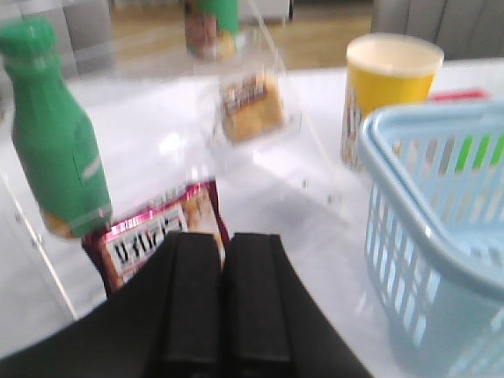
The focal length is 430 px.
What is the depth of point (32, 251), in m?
0.544
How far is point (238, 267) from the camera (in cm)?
9.7
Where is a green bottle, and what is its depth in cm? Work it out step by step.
Position in the image: (54, 141)
Opposite edges: (9, 22), (89, 231)
Size in pixels = √((89 − 9)² + (231 − 22)²) = 224 px
Physical size ≈ 19.0 cm
Distance from the camera = focal length × physical size ÷ size in pixels = 430 × 19.0 ÷ 224 = 36.5 cm
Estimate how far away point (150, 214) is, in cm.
40.5
